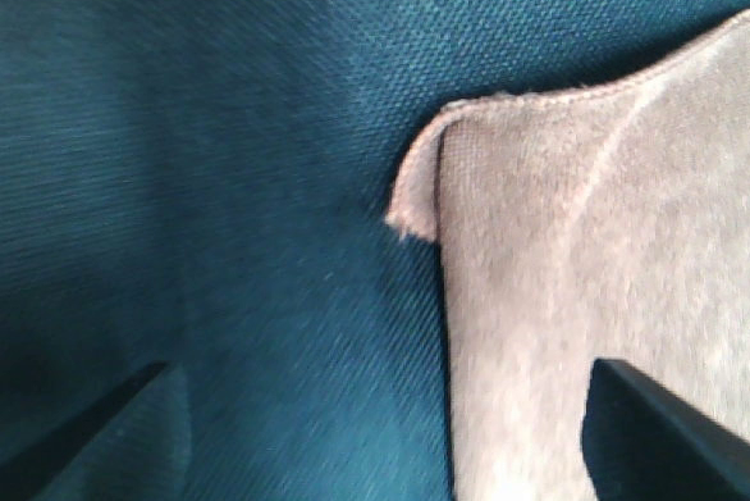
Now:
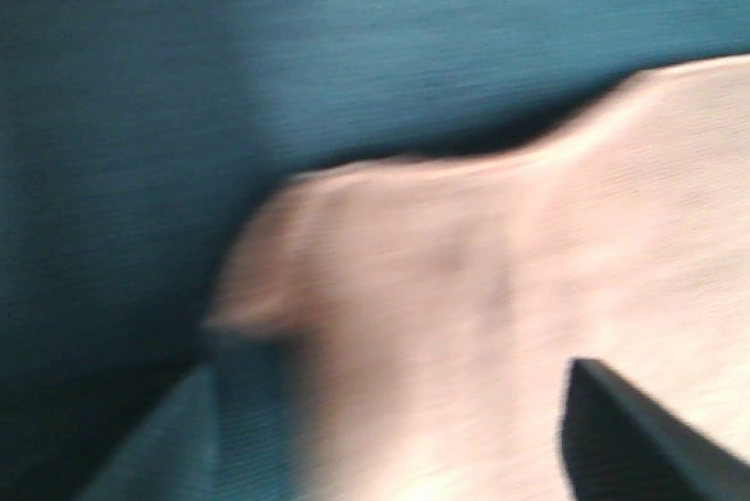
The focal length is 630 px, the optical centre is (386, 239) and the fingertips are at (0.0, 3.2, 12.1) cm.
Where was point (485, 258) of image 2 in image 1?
[580, 177]
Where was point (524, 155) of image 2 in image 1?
[622, 86]
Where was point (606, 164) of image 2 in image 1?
[690, 96]
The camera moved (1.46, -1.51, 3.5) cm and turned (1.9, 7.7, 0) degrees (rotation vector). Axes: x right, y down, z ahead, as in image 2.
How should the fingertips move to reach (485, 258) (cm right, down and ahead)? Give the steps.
In image 1: (580, 177)
Lens distortion: small
With the camera's turn undone = (580, 177) rotated by (-1.9, -7.7, 0) degrees = (490, 200)
Shift in y = 200 − 258 = -58 px
Pixels from centre = 200 − 239 = -39 px
Depth = (focal length × move down − pixels from centre × move ahead) / shift = (630 × (-1.51) − (-39) × 3.5) / (-58) = (-951.3 − (-136.5)) / (-58) = -814.8 / (-58) = 14.0 cm
Right of the camera = (x − centre x) × depth / focal length = (485 − 386) × 14.0 / 630 = 2.2 cm
Down from the camera = (y − centre y) × depth / focal length = (258 − 239) × 14.0 / 630 = 0.4 cm
Offset = (right, down, depth) − fingertips = (2.2, 0.4, 14.0) − (0.0, 3.2, 12.1) = (2.2, -2.8, 1.9) cm
Between the fingers? no
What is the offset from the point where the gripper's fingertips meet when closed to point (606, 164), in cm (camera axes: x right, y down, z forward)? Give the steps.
In image 1: (690, 96)
Lens distortion: small
With the camera's turn undone = (690, 96) rotated by (-1.9, -7.7, 0) degrees = (590, 125)
Shift in y = 125 − 164 = -39 px
Pixels from centre = 125 − 239 = -114 px
Depth = (focal length × move down − pixels from centre × move ahead) / shift = (630 × (-1.51) − (-114) × 3.5) / (-39) = (-951.3 − (-399)) / (-39) = -552.3 / (-39) = 14.2 cm
Right of the camera = (x − centre x) × depth / focal length = (606 − 386) × 14.2 / 630 = 5.0 cm
Down from the camera = (y − centre y) × depth / focal length = (164 − 239) × 14.2 / 630 = -1.7 cm
Offset = (right, down, depth) − fingertips = (5.0, -1.7, 14.2) − (0.0, 3.2, 12.1) = (5.0, -4.9, 2.1) cm
Between the fingers? no
